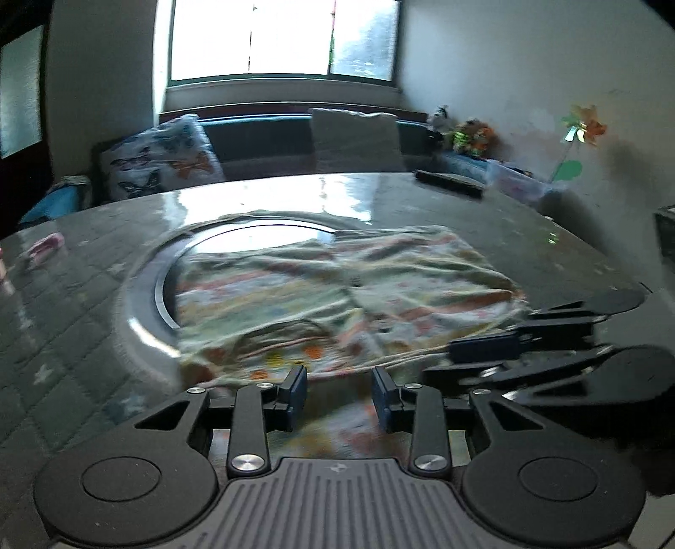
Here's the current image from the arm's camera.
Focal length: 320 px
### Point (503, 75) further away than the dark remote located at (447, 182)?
yes

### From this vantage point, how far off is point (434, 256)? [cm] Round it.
About 35 cm.

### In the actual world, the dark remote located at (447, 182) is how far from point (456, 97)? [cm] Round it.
About 188 cm, straight-line.

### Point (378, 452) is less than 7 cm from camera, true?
no

